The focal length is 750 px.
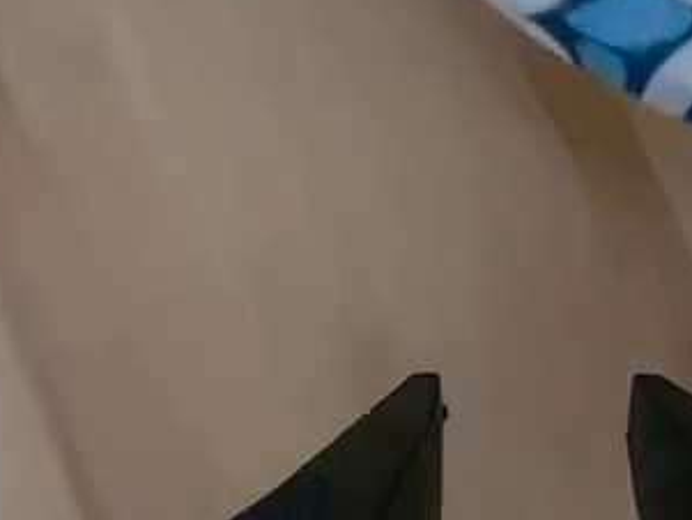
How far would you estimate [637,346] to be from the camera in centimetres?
13.5

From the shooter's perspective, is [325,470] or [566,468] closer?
[325,470]

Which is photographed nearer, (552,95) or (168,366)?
(552,95)

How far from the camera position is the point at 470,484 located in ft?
0.470

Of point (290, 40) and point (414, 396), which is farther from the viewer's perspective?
point (290, 40)

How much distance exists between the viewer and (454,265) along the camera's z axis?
0.146 meters

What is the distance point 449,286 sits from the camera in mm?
146

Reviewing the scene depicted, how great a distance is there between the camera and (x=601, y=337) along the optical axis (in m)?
0.137

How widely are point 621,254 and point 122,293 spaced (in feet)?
0.337

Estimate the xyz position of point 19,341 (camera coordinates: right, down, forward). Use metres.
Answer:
(-0.068, 0.018, 0.172)

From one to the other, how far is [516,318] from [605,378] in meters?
0.021

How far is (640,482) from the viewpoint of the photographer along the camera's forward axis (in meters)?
0.094

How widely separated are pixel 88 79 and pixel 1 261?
43 mm

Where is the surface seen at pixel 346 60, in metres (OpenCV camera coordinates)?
(0.001, -0.040, 0.154)

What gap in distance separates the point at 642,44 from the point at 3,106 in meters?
0.138

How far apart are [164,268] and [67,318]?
0.024 m

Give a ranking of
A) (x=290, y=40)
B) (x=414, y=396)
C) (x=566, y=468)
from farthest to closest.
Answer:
(x=290, y=40), (x=566, y=468), (x=414, y=396)

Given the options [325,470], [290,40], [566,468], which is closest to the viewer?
[325,470]

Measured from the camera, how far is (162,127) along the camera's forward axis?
16.5 cm

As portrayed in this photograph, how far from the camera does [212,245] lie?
16.1 cm

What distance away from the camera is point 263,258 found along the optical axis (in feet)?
0.517

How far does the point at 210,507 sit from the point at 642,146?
0.113 m

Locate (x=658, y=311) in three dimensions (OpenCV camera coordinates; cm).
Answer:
(6.0, 1.0, 13.4)
